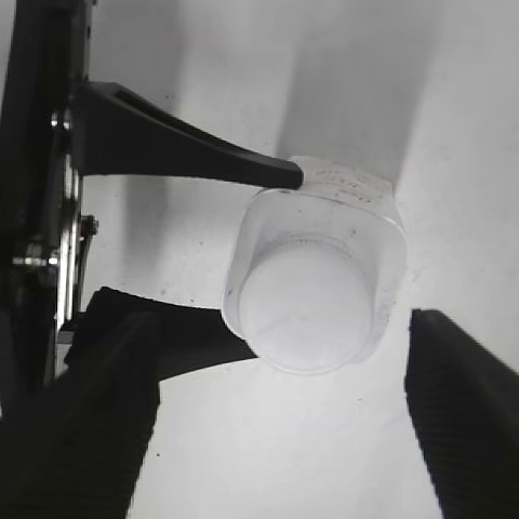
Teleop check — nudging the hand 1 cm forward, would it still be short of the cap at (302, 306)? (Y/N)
Y

